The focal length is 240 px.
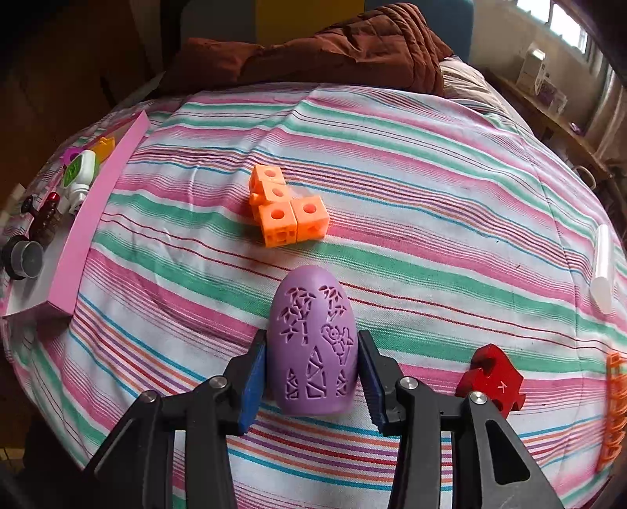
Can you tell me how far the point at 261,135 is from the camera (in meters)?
0.21

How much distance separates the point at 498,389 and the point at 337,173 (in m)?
0.19

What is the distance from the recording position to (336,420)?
4.00 inches

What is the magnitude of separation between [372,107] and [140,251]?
0.28 meters

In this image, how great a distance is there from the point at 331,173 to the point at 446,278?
0.12 m

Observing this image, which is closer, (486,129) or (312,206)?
(312,206)

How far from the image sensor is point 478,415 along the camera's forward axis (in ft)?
0.18

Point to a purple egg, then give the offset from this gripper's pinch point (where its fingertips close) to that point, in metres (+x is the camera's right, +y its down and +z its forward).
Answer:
(312, 345), offset (-0.001, -0.007, -0.032)

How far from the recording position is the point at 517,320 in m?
0.12

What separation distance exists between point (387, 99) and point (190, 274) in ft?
0.98

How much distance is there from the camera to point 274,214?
138mm

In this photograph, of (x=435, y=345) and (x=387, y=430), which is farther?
(x=435, y=345)

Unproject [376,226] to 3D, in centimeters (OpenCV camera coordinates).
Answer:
(4.3, -3.2, 15.6)

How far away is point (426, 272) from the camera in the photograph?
140 mm

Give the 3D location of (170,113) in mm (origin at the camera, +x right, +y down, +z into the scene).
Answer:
(-228, -259, 275)

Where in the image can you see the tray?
(98, 219)

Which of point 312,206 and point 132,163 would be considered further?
point 132,163

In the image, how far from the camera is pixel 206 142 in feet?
0.69

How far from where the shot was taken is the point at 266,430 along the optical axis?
0.10 meters
